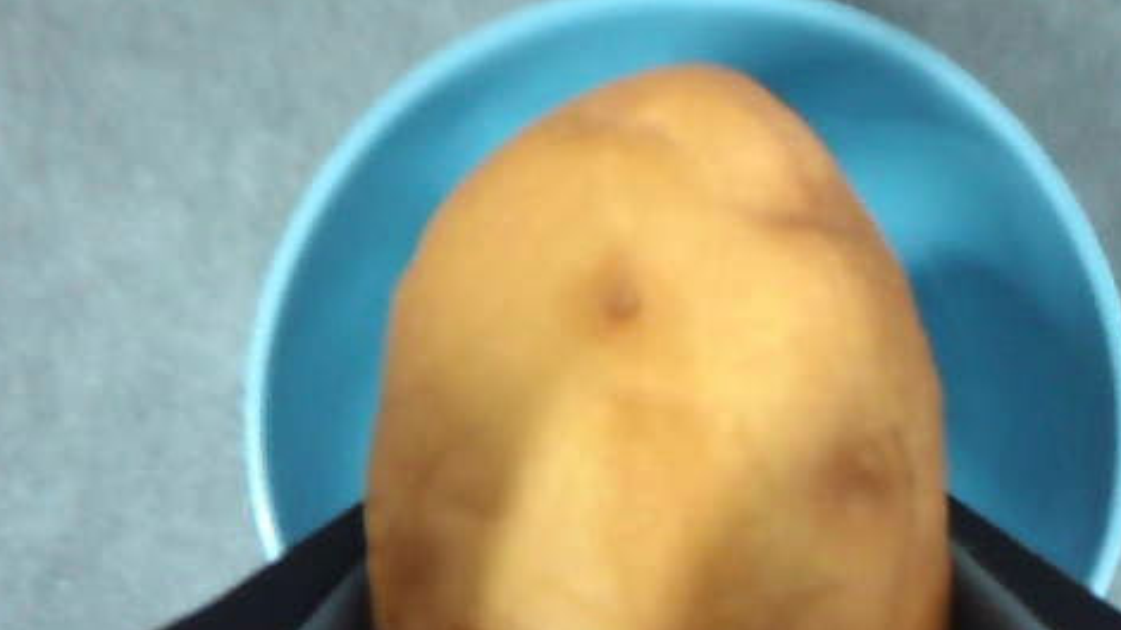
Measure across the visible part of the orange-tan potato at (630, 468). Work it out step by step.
True span: about 5.3 cm
Edge pixels: (370, 468), (945, 468)
Apparent span = 945 - 370 = 575 px
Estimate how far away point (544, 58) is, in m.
0.16
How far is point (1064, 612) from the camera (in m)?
0.10
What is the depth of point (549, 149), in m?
0.10
